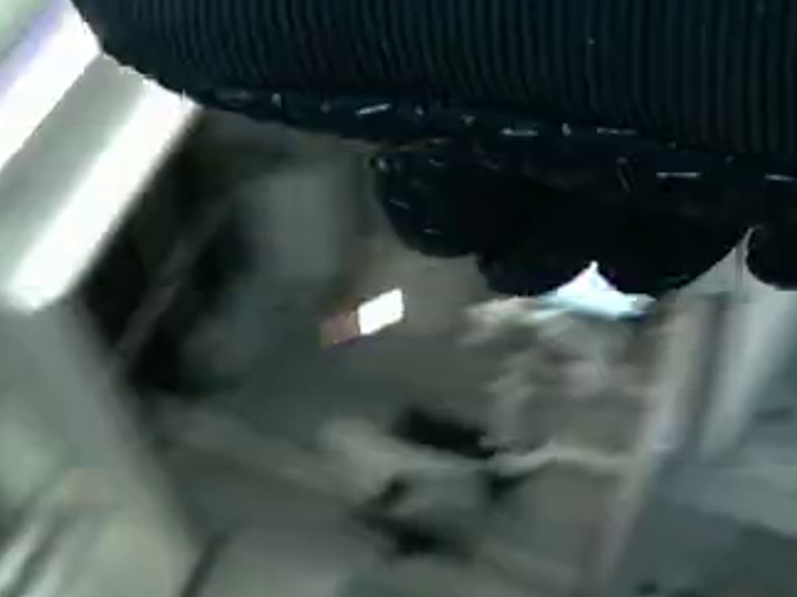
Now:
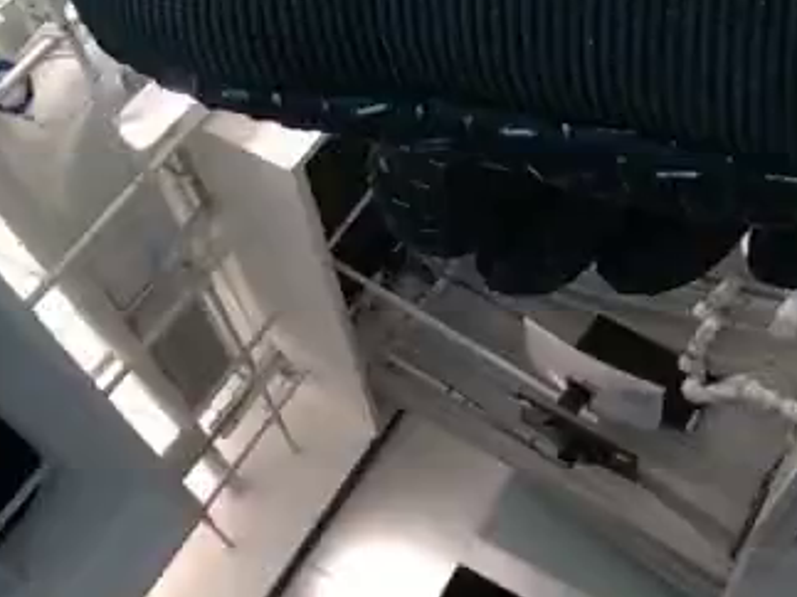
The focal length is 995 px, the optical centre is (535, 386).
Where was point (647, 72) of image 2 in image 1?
on the gripper
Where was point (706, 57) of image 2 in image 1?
on the gripper
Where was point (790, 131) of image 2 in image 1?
on the gripper
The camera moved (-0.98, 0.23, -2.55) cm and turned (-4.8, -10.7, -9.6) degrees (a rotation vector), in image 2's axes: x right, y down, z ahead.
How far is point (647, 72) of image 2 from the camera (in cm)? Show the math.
Match in image 1: it moves with the camera, so can't triangulate
Estimated depth ≈ 7.3 cm
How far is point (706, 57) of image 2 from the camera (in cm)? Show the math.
Match in image 1: it moves with the camera, so can't triangulate
Estimated depth ≈ 7.1 cm
